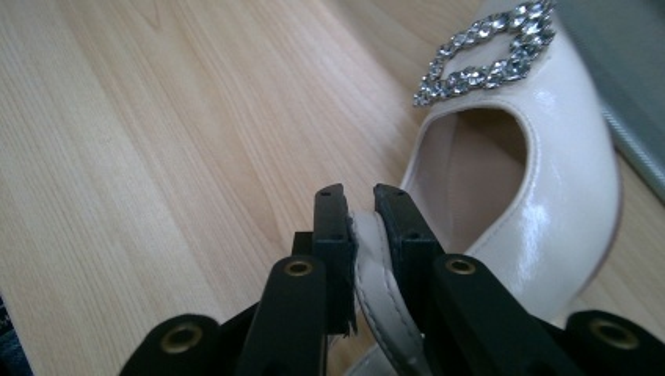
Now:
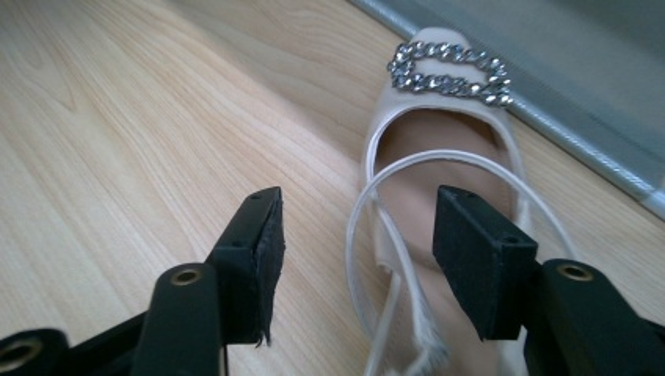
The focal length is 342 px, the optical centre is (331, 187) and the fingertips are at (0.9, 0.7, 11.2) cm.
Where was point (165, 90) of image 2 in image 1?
[263, 32]
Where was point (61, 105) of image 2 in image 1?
[144, 20]
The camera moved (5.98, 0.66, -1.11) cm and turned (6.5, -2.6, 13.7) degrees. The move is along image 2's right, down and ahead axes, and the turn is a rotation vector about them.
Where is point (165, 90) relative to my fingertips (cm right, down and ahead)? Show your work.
Same point in image 1: (263, 32)
Lens distortion: small
Without the rotation = (263, 32) rotated by (-6.5, 2.6, -13.7) degrees = (253, 95)
Disparity in x = 253 - 165 = 88 px
Pixels from centre = 253 - 331 = -78 px
Depth = (focal length * move right - pixels from centre * move ahead) / disparity = (342 * 5.98 - (-78) * (-1.11)) / 88 = (2045.16 - 86.58) / 88 = 1958.58 / 88 = 22.3 cm
Right of the camera = (x - centre x) * depth / focal length = (165 - 331) * 22.3 / 342 = -10.8 cm
Down from the camera = (y - centre y) * depth / focal length = (90 - 187) * 22.3 / 342 = -6.3 cm
From the fingertips = (right, down, depth) - fingertips = (-10.8, -6.3, 22.3) - (0.9, 0.7, 11.2) = (-11.7, -7.0, 11.1) cm
Is that point where the fingertips would close? no
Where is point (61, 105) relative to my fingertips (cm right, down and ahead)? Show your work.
Same point in image 1: (144, 20)
Lens distortion: small
Without the rotation = (144, 20) rotated by (-6.5, 2.6, -13.7) degrees = (143, 112)
Disparity in x = 143 - 61 = 82 px
Pixels from centre = 143 - 331 = -188 px
Depth = (focal length * move right - pixels from centre * move ahead) / disparity = (342 * 5.98 - (-188) * (-1.11)) / 82 = (2045.16 - 208.68) / 82 = 1836.48 / 82 = 22.4 cm
Right of the camera ~ -17.9 cm
Down from the camera ~ -5.4 cm
From the fingertips = (right, down, depth) - fingertips = (-17.9, -5.4, 22.4) - (0.9, 0.7, 11.2) = (-18.8, -6.1, 11.2) cm
Is that point where the fingertips would close? no
